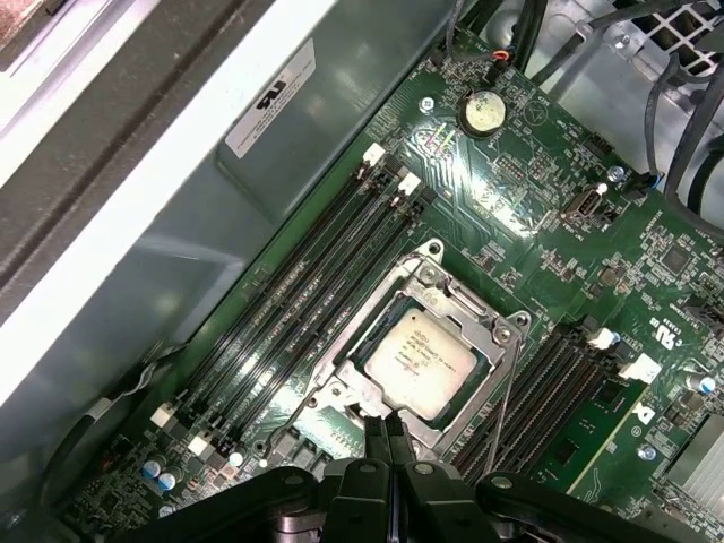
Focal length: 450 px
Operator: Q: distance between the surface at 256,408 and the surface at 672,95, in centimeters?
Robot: roughly 27.2 cm
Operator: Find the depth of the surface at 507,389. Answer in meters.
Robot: roughly 0.217 m
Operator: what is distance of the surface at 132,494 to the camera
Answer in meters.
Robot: roughly 0.209 m
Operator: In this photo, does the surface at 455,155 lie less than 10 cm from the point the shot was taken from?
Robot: no
